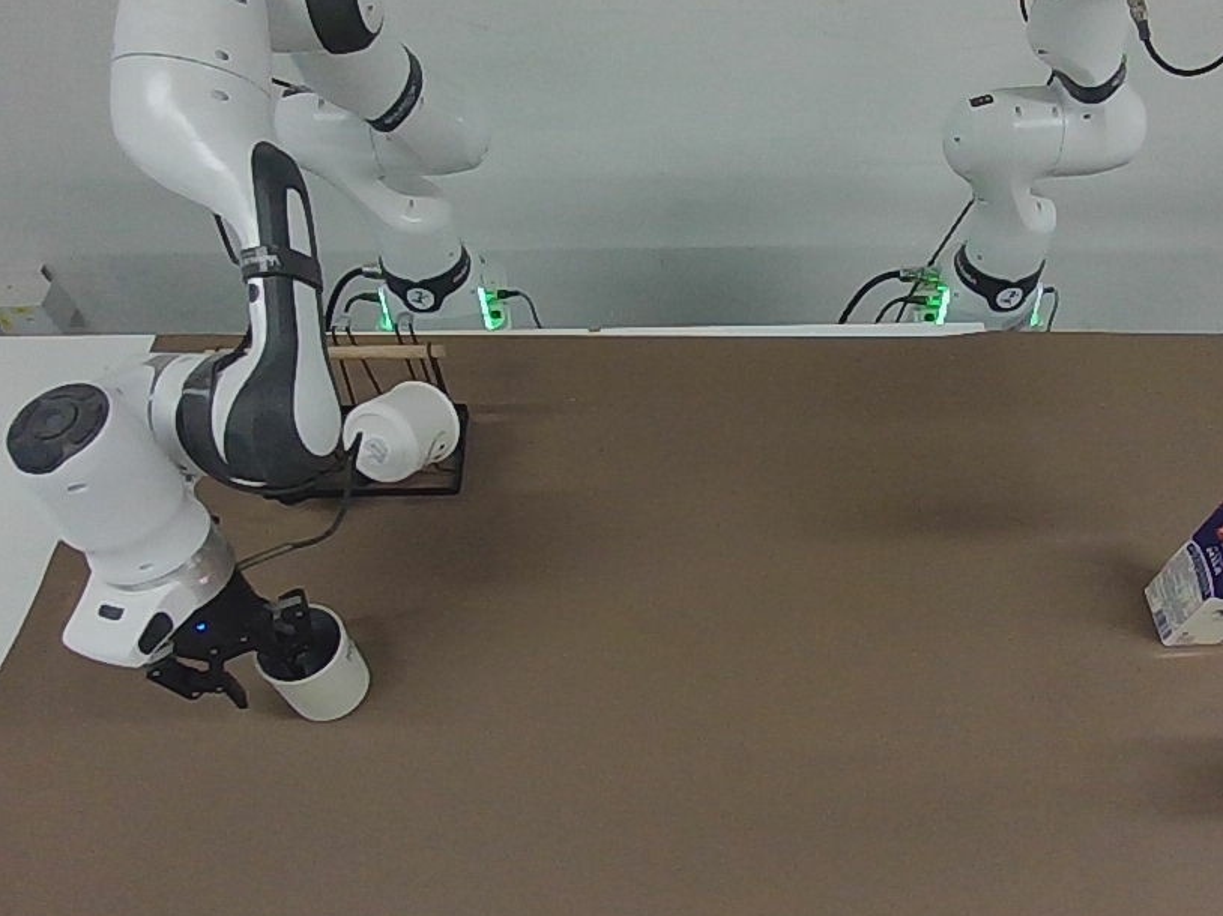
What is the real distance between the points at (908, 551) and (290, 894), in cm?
70.4
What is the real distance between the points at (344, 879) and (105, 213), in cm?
153.7
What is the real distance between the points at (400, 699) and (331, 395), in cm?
35.0
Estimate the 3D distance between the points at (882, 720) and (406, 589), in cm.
52.8
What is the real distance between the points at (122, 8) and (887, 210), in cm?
141.9
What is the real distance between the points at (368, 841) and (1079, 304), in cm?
182.3
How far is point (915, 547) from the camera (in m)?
1.053
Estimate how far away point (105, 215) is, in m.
1.761
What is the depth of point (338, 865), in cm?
83.6
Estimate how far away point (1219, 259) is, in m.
1.971
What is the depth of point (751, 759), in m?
0.902
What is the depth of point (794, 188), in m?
1.790
